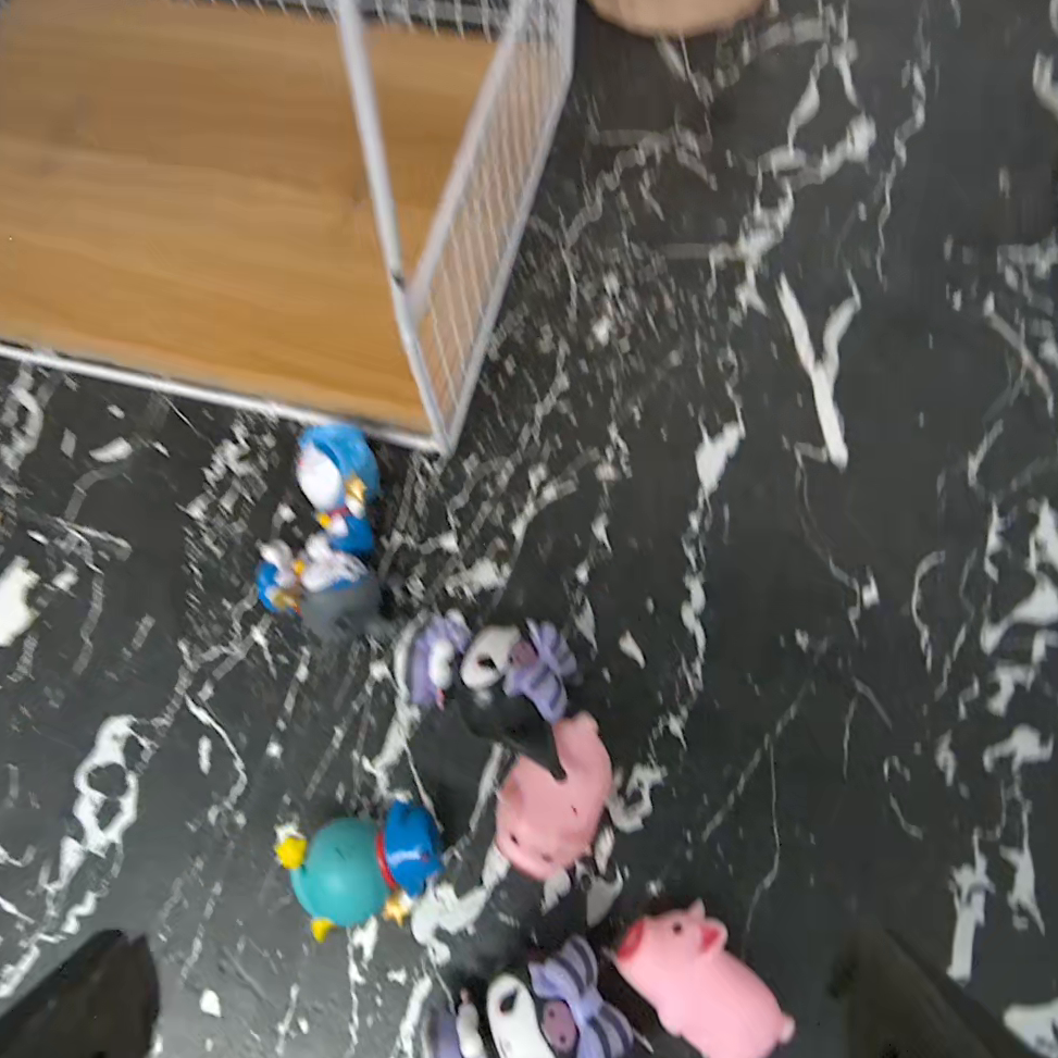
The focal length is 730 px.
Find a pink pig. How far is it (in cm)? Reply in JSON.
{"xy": [713, 1003], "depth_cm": 20.2}
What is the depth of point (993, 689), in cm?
24.9
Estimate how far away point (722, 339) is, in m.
0.30
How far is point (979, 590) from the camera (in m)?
0.26
